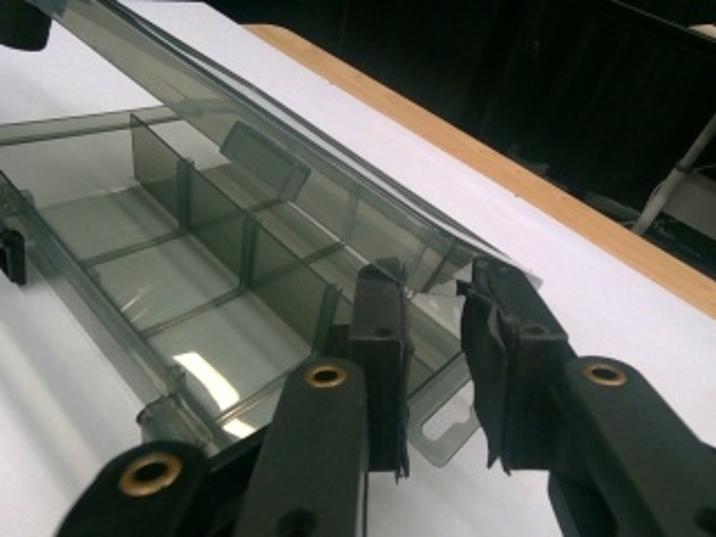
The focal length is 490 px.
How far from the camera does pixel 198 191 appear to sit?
22.5 centimetres

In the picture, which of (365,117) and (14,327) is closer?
(14,327)

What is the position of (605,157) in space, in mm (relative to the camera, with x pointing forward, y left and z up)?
(1885, -998, 448)

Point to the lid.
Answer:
[291, 135]

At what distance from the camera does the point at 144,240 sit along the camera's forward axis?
236 mm

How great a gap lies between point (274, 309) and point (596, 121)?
6.518 ft

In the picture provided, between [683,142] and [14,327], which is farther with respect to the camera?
[683,142]

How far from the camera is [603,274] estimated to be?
305 mm

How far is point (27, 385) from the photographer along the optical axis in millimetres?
172

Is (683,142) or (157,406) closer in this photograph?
(157,406)

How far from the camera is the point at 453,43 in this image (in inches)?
54.12

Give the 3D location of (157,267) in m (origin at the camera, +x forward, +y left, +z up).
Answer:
(0.225, 0.089, 0.001)

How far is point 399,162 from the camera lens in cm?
35.8

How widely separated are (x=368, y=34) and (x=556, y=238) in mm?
1276

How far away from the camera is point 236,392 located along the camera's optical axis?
185mm

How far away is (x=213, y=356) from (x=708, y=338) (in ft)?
0.919

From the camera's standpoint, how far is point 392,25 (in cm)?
141.2

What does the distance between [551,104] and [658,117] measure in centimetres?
40.0
